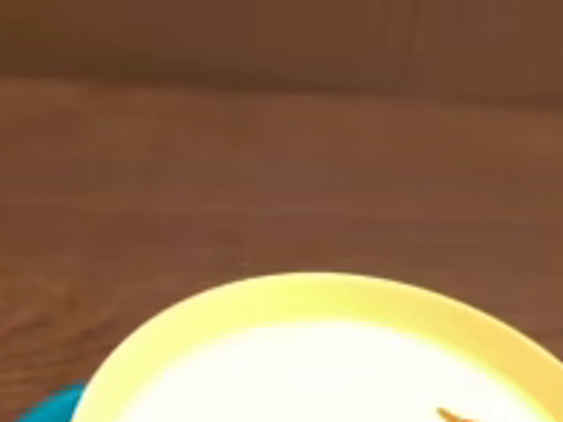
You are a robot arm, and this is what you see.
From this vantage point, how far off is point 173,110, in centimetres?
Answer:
Around 58.2 centimetres
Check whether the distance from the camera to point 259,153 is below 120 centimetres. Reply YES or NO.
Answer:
YES
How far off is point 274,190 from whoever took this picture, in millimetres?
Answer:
Around 504 millimetres
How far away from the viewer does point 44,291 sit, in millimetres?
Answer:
Around 409 millimetres
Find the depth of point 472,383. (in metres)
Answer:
Around 0.343 metres
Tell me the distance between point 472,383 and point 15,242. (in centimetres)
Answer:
Around 22.4 centimetres
